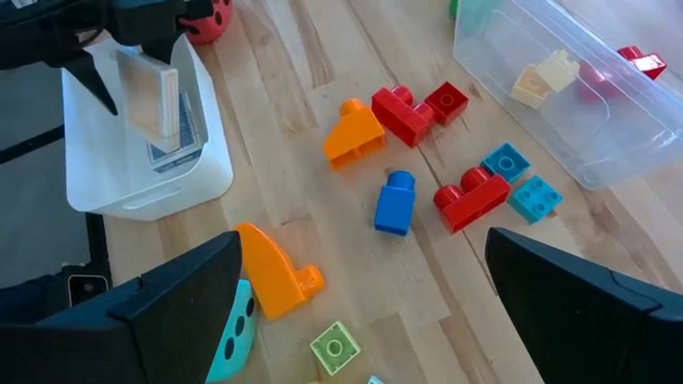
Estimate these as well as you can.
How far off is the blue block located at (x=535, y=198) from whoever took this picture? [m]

0.320 meters

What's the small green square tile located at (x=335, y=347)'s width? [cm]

3.4 centimeters

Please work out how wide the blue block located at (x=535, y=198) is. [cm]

3.4 centimeters

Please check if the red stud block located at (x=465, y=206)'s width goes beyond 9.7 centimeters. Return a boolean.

false

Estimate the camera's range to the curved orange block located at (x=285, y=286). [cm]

31.5 centimeters

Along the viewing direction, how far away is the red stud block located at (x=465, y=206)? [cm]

31.2 centimeters

